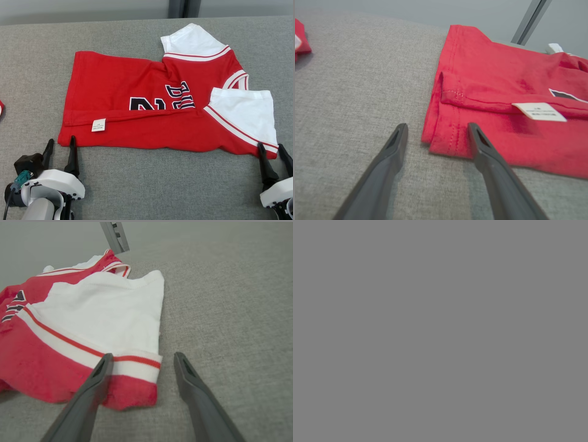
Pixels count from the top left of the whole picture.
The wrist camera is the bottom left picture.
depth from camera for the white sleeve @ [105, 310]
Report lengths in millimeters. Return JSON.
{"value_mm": 137}
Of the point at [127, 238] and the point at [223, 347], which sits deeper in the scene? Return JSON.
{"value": "point at [127, 238]"}
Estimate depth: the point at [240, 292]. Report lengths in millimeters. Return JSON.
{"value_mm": 131}
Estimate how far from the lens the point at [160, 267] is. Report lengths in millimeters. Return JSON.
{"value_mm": 195}
